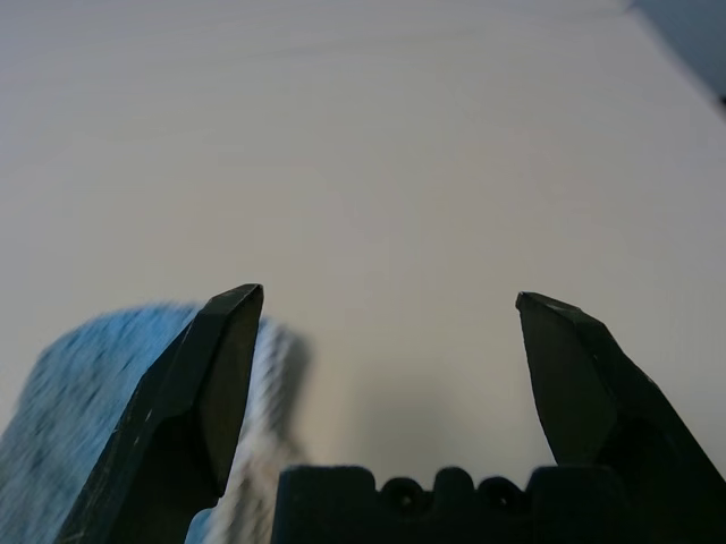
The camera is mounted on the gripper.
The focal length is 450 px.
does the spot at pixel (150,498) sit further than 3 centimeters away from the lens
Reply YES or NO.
YES
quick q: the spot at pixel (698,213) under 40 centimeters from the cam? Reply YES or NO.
YES
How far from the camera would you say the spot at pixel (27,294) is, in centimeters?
27.8 centimeters
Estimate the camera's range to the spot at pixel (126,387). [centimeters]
21.5 centimeters
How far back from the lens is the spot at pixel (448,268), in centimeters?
24.7 centimeters
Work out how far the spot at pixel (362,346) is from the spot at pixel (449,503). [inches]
6.4 inches
